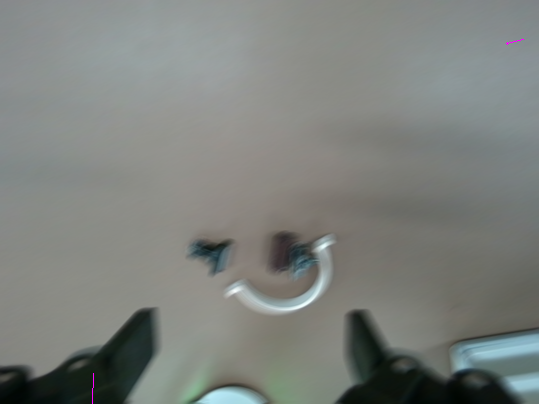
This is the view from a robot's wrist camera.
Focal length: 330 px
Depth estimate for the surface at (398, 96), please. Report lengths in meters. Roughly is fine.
0.47 metres.
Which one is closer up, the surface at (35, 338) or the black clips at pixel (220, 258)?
The black clips at pixel (220, 258).
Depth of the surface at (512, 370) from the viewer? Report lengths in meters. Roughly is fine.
0.58 metres.
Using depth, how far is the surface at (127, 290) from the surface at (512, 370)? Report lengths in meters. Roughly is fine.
0.71 metres.
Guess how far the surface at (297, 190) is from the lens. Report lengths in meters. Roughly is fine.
0.52 metres.
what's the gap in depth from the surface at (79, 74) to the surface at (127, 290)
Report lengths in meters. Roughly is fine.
0.12 metres.
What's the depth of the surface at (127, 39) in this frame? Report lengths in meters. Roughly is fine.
0.46 metres.
